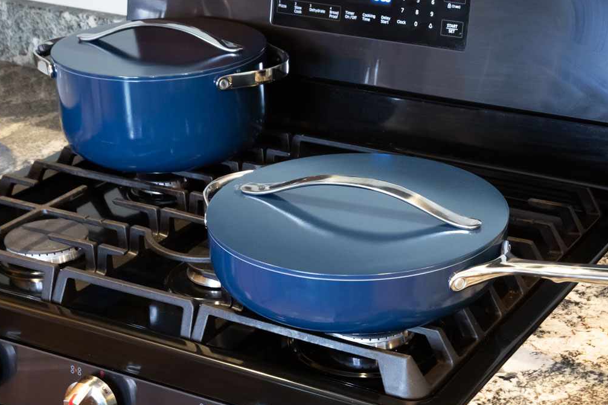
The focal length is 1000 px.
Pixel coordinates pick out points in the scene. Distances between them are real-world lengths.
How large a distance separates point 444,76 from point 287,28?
244 millimetres

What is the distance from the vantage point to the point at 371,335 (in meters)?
0.94

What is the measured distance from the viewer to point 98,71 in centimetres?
120

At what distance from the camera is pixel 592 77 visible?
1.20 metres

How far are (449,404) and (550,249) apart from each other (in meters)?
0.31

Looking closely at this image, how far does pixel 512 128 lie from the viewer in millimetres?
1273

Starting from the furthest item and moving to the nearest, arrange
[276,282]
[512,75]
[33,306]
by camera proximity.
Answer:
[512,75]
[33,306]
[276,282]

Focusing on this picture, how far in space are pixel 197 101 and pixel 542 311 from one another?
19.0 inches

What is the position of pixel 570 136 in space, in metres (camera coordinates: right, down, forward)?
(0.33, -0.08, 1.24)

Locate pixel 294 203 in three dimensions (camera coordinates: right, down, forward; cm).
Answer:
(-1, 0, 100)

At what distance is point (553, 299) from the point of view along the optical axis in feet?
3.34

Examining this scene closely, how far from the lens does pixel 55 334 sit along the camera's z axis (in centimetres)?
103

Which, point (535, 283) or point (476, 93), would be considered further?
point (476, 93)

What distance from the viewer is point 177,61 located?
4.06ft

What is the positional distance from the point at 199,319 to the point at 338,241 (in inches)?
6.3

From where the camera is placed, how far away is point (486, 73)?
127 cm

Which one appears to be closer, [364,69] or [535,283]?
[535,283]

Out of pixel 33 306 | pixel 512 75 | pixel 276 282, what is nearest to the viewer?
pixel 276 282

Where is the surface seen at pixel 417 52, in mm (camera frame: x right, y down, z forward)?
(148, -195, 1307)

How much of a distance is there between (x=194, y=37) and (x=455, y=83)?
1.14 ft

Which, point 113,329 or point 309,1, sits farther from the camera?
point 309,1

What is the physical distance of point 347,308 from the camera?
2.86ft

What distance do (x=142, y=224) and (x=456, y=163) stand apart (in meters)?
0.42
